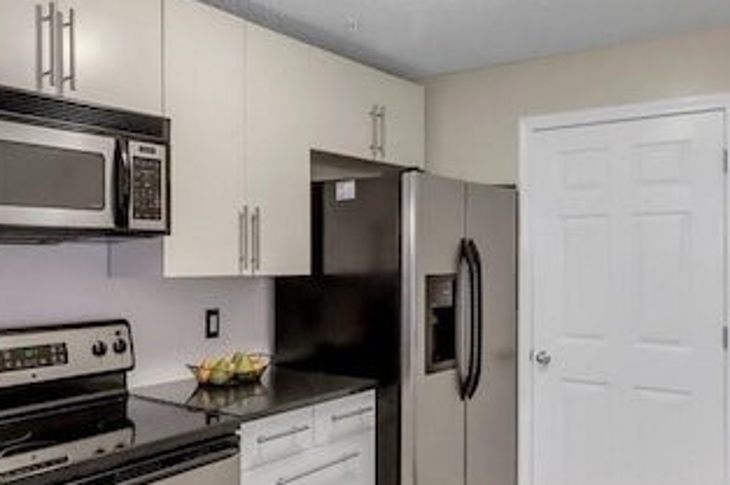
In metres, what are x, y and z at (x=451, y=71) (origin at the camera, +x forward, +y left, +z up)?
(3.61, -0.45, 0.88)

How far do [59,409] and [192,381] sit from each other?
23.7 inches

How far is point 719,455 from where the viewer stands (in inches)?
112

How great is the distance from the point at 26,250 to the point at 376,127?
164 cm

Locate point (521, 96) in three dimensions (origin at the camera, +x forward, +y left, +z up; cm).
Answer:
(342, -77, 71)

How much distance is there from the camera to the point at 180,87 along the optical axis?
2411 mm

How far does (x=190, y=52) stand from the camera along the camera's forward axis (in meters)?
2.44

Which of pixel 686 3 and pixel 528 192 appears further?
pixel 528 192

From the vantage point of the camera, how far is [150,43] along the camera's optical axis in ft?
7.56

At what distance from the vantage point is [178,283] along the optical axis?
2834 millimetres

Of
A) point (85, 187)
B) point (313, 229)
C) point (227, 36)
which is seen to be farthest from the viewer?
point (313, 229)

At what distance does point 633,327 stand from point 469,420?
84 cm

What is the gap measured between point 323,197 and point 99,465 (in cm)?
153

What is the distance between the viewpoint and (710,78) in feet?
9.59

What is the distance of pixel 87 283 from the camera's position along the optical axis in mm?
2512

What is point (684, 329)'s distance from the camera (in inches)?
116

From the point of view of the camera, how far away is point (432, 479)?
9.32 feet

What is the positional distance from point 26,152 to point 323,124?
4.37 feet

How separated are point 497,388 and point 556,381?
286 millimetres

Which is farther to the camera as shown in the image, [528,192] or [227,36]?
[528,192]

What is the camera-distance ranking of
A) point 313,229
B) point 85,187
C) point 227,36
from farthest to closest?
point 313,229 > point 227,36 > point 85,187

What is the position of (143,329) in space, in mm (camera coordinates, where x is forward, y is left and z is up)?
(2696, 852, -340)
